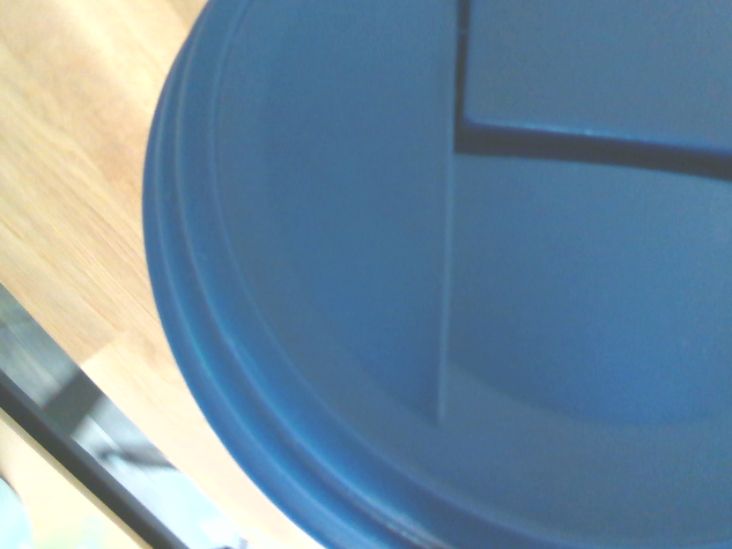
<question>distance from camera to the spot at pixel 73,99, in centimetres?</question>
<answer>45.0 centimetres.</answer>
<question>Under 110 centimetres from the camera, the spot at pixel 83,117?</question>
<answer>Yes.</answer>
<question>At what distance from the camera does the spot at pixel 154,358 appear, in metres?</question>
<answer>0.496 metres.</answer>
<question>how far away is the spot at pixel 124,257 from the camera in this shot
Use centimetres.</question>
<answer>48.3 centimetres.</answer>
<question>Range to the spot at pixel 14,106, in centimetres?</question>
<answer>45.0 centimetres.</answer>
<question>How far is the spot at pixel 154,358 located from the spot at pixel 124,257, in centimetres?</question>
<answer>7.5 centimetres.</answer>
